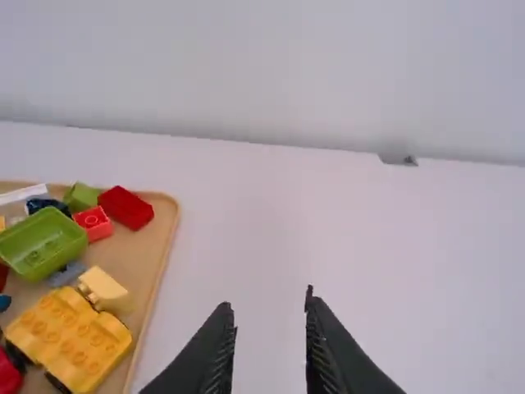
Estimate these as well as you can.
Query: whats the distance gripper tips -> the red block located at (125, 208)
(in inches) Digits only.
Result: 13
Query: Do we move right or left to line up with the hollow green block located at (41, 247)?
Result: left
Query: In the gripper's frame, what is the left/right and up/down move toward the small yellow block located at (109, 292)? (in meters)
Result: left: 0.15, down: 0.13
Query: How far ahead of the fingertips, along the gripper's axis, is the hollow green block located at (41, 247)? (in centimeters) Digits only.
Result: 19
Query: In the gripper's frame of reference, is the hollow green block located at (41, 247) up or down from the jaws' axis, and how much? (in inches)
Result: down: 4
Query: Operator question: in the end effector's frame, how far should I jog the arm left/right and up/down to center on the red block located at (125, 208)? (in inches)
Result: left: 7, down: 4
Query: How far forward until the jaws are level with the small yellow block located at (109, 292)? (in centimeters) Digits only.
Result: 15
